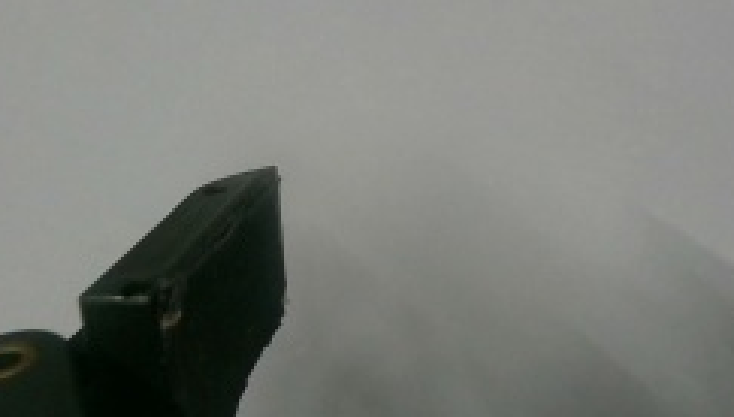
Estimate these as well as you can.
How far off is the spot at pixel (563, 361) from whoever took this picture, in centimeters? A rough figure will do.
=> approx. 13 centimeters
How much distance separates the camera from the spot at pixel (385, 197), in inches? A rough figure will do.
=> approx. 6 inches
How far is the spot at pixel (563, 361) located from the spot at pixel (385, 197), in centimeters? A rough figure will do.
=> approx. 5 centimeters
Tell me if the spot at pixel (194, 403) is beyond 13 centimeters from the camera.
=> no
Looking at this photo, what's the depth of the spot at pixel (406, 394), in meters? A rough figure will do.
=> approx. 0.13 meters
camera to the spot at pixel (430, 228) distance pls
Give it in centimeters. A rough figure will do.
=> approx. 15 centimeters
